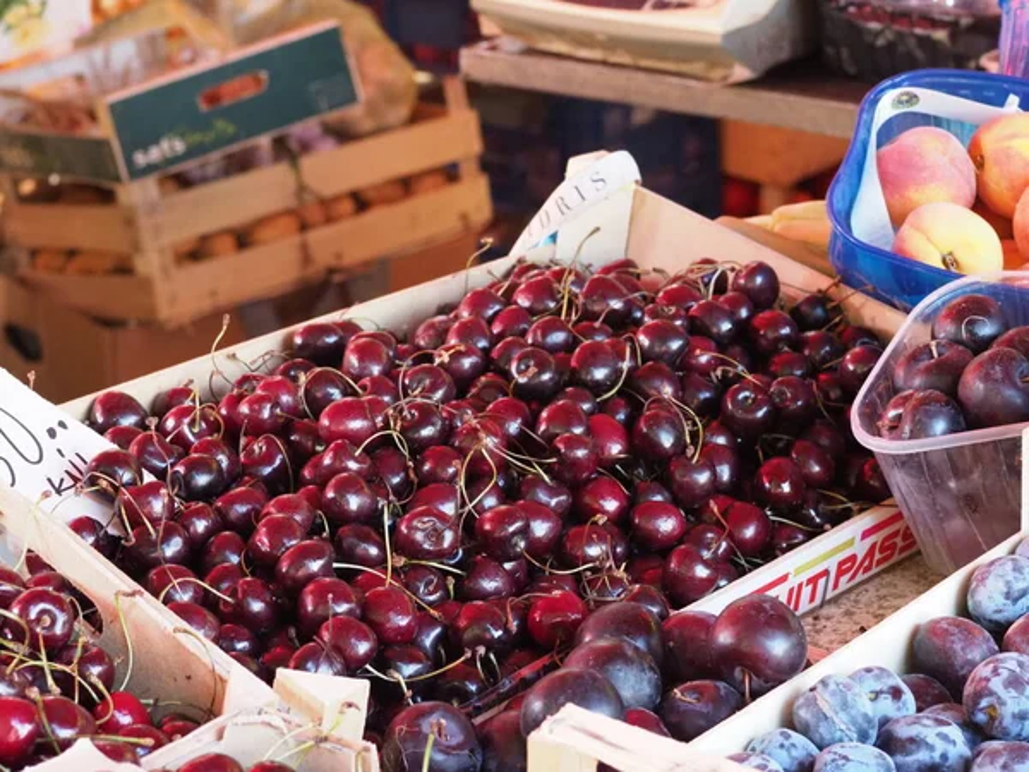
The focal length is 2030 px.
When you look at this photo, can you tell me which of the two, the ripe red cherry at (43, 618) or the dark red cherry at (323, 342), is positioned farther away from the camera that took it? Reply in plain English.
Looks like the dark red cherry.
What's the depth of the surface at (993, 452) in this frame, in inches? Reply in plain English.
34.8 in, roughly.
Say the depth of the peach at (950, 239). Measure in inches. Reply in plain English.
Roughly 41.4 in.
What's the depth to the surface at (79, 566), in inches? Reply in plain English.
Close to 33.7 in.
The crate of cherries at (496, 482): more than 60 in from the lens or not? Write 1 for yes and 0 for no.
0
